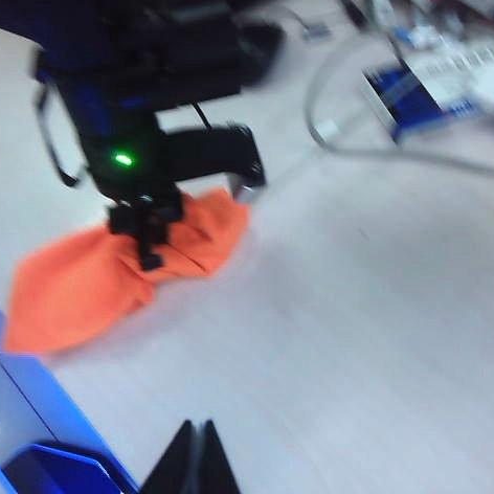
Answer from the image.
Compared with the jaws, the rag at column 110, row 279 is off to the left.
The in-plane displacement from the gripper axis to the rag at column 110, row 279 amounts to 0.109 metres left and 0.160 metres down.
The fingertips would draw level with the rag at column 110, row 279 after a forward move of 0.266 metres.
